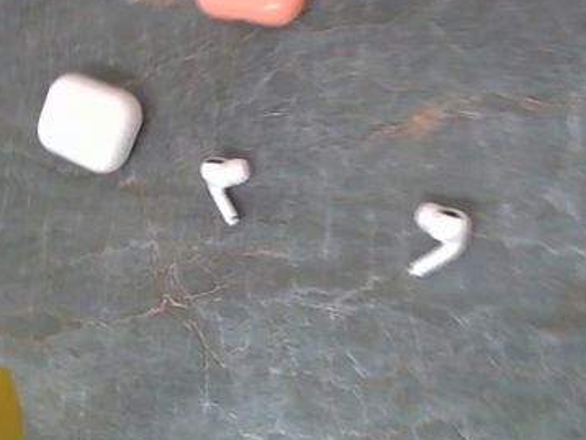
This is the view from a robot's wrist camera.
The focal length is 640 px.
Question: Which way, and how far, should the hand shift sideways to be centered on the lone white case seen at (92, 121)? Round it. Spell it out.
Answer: Left eleven centimetres.

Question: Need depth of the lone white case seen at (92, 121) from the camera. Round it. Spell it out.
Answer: Thirty-three centimetres.

